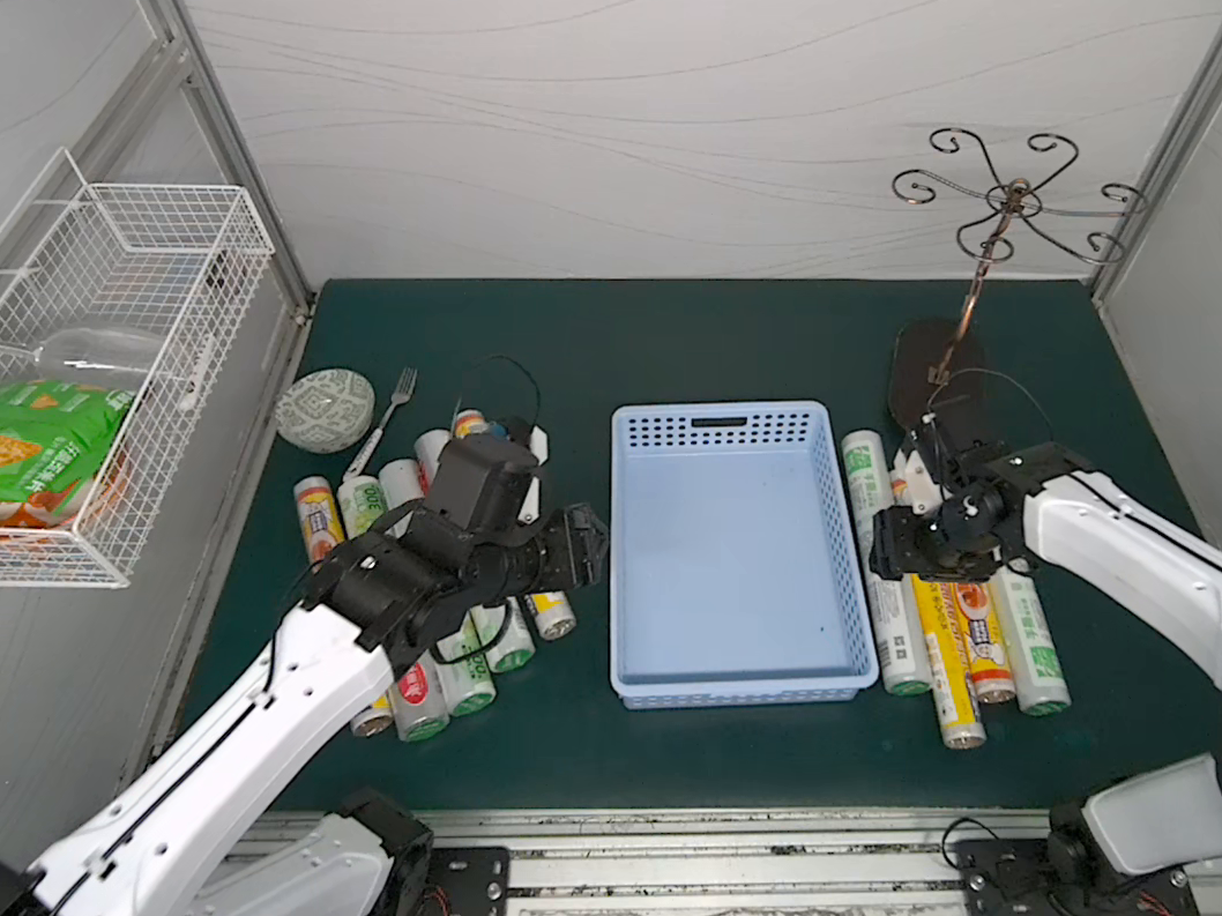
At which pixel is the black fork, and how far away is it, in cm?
(409, 378), 111.4 cm
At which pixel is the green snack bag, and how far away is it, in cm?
(17, 453), 55.0 cm
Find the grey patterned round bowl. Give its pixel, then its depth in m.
(319, 411), 1.064 m
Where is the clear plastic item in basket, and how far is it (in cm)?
(101, 356), 63.7 cm
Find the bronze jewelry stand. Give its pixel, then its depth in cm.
(938, 362), 109.6 cm
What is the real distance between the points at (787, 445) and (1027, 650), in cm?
34.6
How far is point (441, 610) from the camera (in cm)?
53.1
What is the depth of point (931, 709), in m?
0.844
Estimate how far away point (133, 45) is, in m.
0.890
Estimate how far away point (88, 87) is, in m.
0.818
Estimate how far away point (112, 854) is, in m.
0.406
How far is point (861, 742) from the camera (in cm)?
83.5
